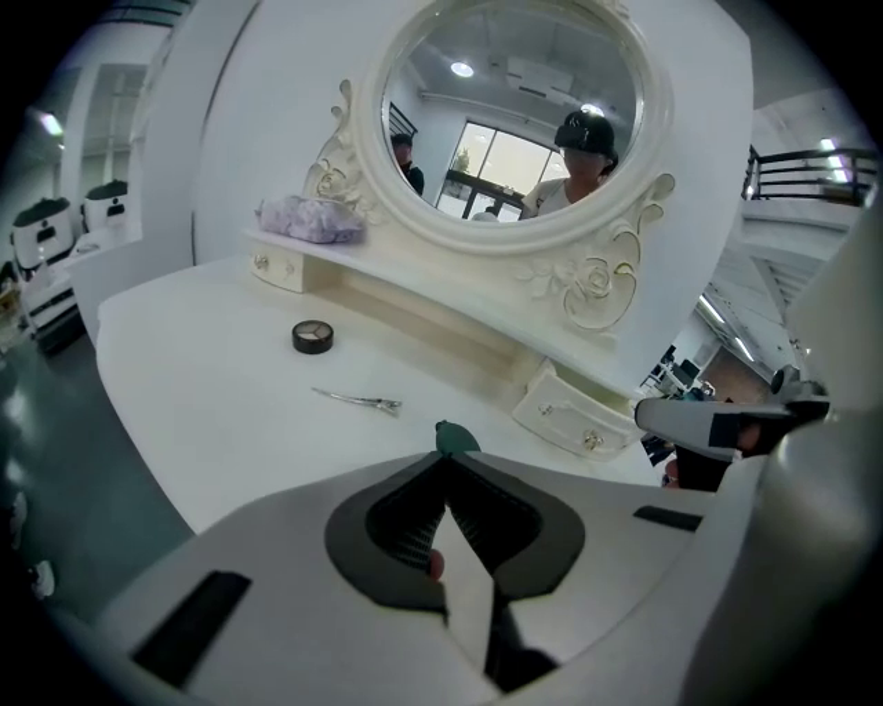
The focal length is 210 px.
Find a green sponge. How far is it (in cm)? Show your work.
Location: (455, 440)
Endpoints: (436, 439), (472, 434)
Span in the image = sqrt((472 - 436)^2 + (439 - 434)^2) = 36 px
Real span: about 2.2 cm
Depth = focal length * real span / span in the image = 210 * 2.2 / 36 = 12.8 cm
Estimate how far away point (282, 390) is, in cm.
16.6
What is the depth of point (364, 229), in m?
0.341
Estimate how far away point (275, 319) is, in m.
0.240
